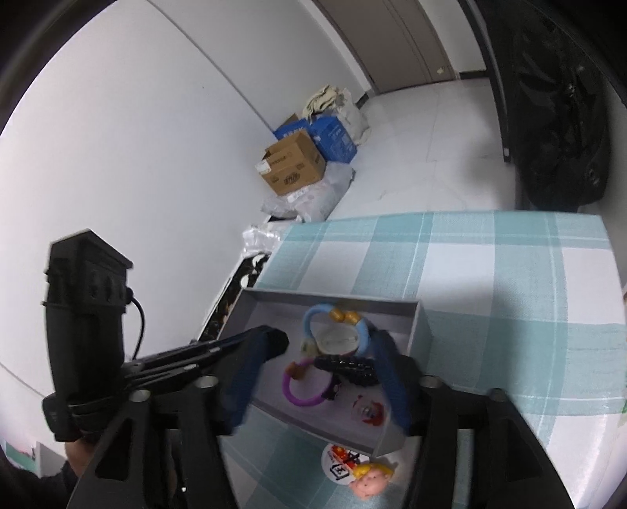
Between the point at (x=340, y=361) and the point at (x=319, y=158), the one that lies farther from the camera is the point at (x=319, y=158).
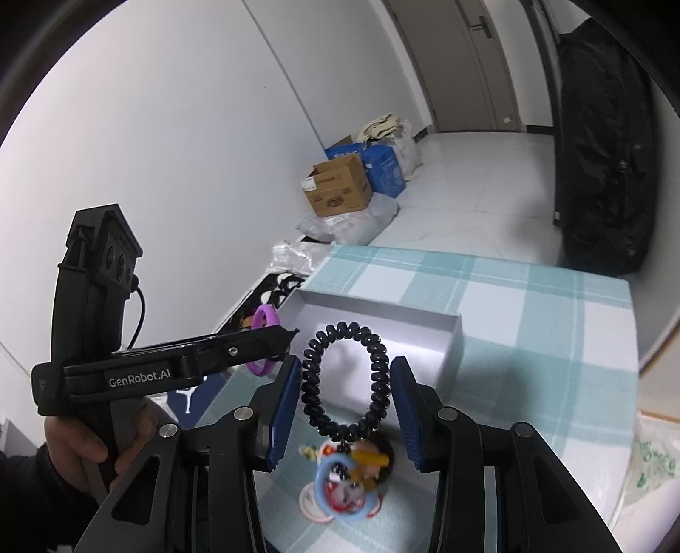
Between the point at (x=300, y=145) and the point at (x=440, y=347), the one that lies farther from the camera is the point at (x=300, y=145).
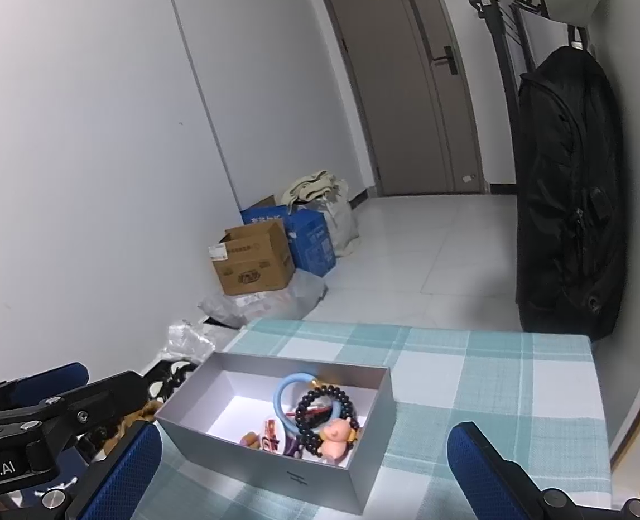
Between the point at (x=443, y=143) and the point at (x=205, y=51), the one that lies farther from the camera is the point at (x=443, y=143).
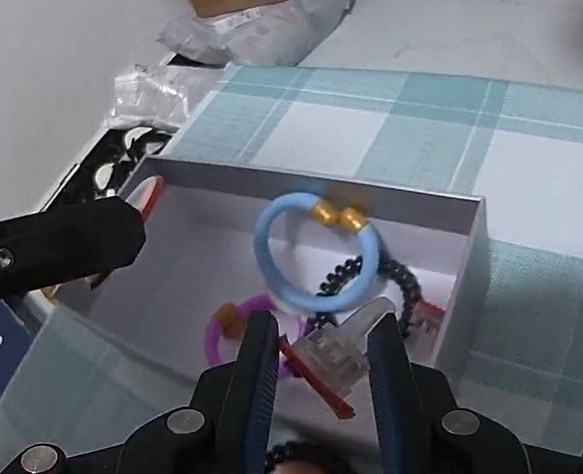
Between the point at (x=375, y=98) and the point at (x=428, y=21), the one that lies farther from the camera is the point at (x=428, y=21).
